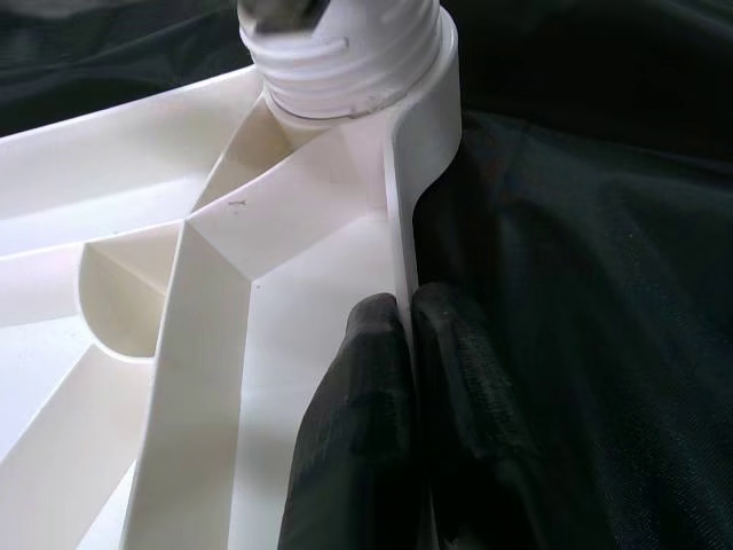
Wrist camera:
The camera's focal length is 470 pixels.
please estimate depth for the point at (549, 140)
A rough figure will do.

Approx. 6 inches.

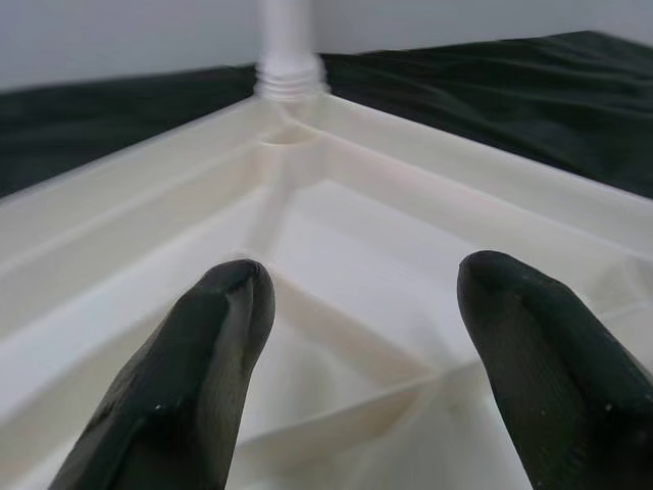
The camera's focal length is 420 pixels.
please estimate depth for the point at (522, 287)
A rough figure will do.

Approx. 3 inches.

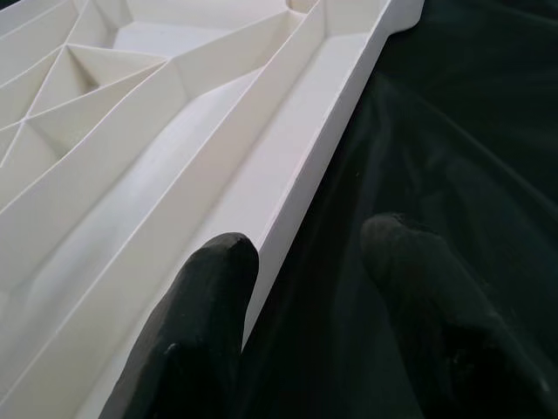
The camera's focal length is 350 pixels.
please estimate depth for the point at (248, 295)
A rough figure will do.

Approx. 3 inches.

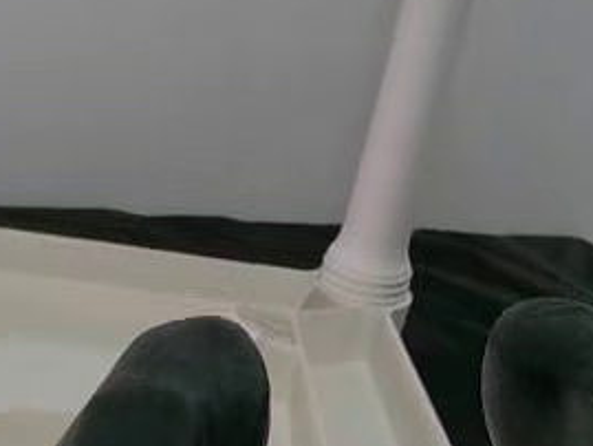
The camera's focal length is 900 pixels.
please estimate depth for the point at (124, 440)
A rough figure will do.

Approx. 3 inches.

